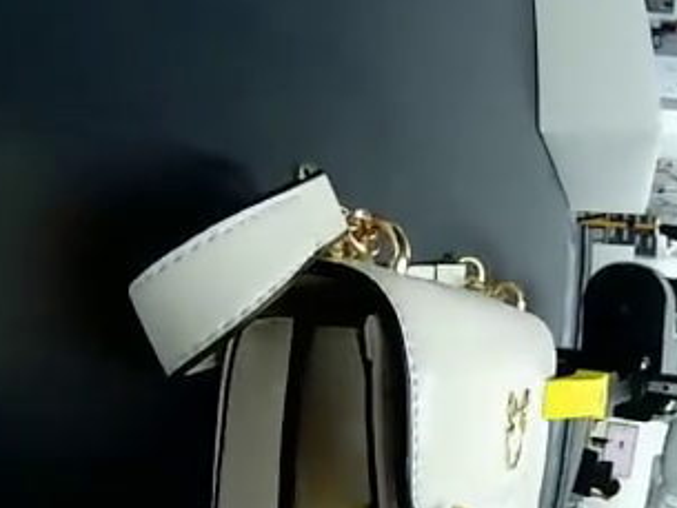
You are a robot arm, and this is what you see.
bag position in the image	(456, 373)
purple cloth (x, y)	not in the image
